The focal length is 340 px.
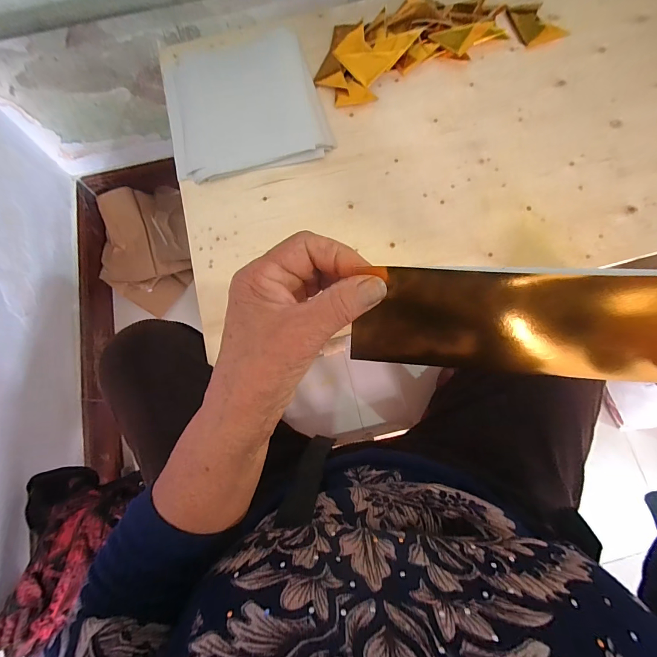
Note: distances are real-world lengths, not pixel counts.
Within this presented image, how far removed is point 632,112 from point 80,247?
1202 mm

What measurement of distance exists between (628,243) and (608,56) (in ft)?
1.234

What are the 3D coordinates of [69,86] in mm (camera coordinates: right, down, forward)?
(-564, -527, 729)

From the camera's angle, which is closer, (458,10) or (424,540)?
(424,540)

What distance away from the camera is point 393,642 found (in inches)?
6.48

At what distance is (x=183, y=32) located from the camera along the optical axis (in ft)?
2.241

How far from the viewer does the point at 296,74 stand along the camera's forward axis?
58.6cm

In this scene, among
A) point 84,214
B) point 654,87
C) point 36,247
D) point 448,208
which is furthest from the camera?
point 84,214

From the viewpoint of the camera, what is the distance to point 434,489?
283mm

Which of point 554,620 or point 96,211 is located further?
point 96,211

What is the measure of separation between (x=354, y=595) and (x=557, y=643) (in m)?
0.101

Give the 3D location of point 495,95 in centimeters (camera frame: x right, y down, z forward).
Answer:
(28.4, -39.6, 57.1)

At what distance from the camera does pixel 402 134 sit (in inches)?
21.84

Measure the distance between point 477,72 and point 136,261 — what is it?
0.913 meters

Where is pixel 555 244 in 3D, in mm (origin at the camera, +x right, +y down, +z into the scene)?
(333, -123, 492)

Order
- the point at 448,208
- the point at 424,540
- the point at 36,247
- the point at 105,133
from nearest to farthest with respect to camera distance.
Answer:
the point at 424,540
the point at 448,208
the point at 36,247
the point at 105,133

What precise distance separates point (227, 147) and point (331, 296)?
51.1cm

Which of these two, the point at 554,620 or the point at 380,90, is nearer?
the point at 554,620

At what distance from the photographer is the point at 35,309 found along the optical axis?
698 mm

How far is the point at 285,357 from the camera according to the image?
0.172 m

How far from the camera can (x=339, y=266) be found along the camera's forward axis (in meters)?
0.187

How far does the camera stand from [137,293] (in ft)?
3.079

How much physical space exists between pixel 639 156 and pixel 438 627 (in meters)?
0.709
